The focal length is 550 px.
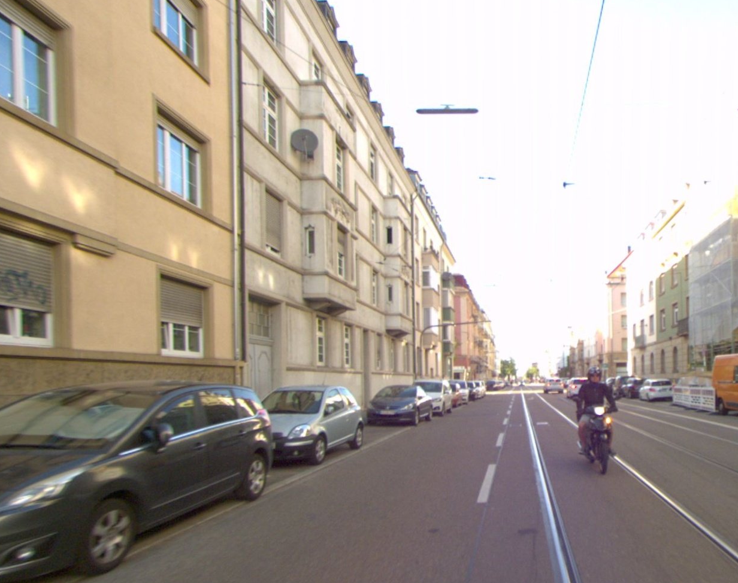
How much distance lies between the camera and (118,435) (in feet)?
19.5

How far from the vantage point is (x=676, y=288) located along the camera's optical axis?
129 feet

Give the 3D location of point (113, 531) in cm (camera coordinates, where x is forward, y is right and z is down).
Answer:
(532, -215, 214)

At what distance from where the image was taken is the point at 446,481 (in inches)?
343

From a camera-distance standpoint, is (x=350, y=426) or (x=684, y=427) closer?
(x=350, y=426)

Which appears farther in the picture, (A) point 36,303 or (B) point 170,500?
(A) point 36,303

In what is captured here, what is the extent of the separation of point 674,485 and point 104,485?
6901 mm

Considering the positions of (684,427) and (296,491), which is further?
(684,427)

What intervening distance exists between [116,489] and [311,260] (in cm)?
1530

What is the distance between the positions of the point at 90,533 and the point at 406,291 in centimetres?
2786

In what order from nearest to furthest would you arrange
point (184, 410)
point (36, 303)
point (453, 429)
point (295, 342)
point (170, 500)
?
point (170, 500), point (184, 410), point (36, 303), point (453, 429), point (295, 342)

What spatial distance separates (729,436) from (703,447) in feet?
7.98

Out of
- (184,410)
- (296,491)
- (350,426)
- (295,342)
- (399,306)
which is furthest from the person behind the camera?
(399,306)

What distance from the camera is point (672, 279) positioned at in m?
40.6

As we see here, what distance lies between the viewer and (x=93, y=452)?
5680 mm

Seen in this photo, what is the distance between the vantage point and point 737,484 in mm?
6577

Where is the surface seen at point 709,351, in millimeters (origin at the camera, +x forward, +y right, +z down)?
(28737, 20322, 3202)

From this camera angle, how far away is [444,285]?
53.6 m

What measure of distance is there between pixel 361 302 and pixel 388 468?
16.4 metres

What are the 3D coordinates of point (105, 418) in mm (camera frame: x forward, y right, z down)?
(6188, -2466, 1302)

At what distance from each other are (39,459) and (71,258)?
609 centimetres

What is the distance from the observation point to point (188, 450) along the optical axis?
654cm

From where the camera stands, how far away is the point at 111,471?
17.9 feet
